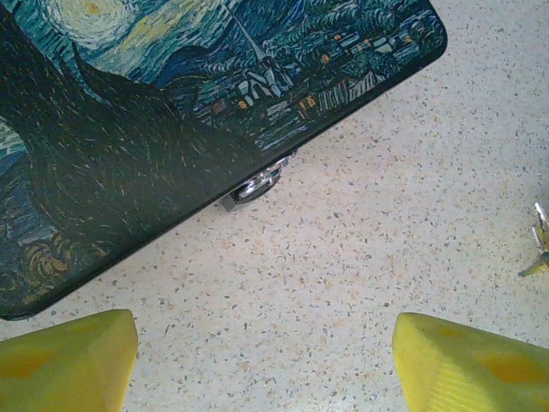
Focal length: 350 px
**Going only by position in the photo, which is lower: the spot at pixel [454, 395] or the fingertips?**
the spot at pixel [454, 395]

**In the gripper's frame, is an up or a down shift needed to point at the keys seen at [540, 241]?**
down

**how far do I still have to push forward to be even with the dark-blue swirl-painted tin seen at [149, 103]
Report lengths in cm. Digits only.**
7.3

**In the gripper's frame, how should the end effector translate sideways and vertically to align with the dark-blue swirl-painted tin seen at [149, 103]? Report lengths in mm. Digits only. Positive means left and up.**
[+46, +44]

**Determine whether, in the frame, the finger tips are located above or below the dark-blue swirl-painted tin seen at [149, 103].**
below

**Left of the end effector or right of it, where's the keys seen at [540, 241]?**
right

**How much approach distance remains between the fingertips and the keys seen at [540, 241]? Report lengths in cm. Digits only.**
18.9

